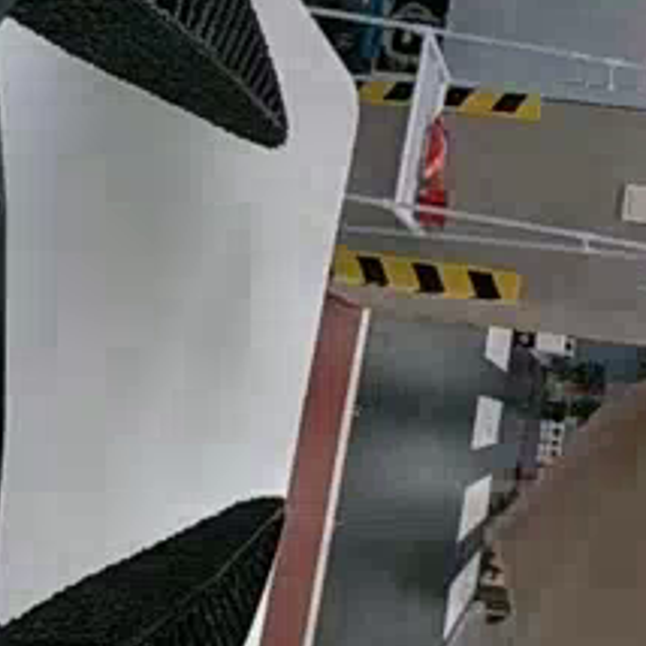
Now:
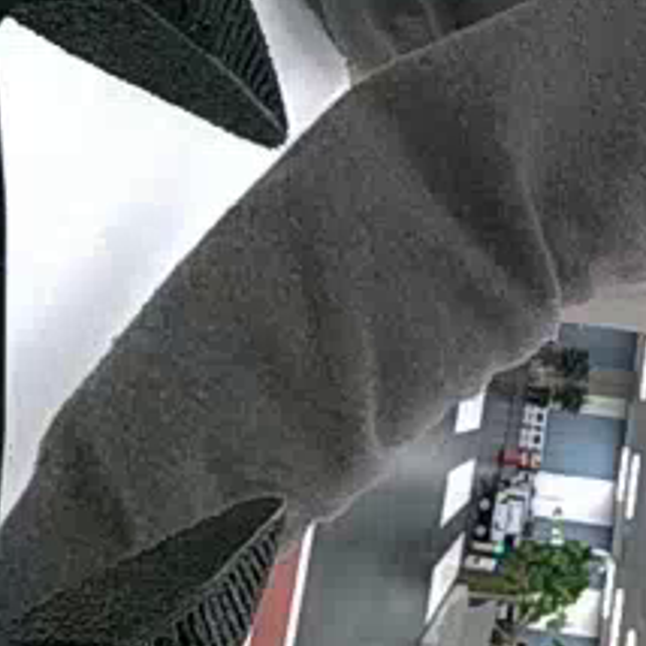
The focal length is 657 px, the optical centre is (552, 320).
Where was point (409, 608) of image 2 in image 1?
[425, 622]
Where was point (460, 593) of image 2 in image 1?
[477, 610]
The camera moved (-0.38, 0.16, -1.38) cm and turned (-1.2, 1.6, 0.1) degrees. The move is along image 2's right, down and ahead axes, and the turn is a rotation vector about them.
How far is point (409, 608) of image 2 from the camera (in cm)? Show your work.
In image 1: (425, 622)
Lens distortion: small
With the camera's turn undone = (425, 622) rotated by (1.2, -1.6, -0.1) degrees = (408, 607)
Shift in x = 408 - 409 = -1 px, too small to triangulate
Estimated depth: about 537.1 cm
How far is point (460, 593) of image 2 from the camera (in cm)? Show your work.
In image 1: (477, 610)
Lens distortion: small
With the camera's turn undone = (477, 610) rotated by (1.2, -1.6, -0.1) degrees = (460, 595)
Shift in y = 595 - 593 = 2 px, too small to triangulate
Estimated depth: about 786.4 cm
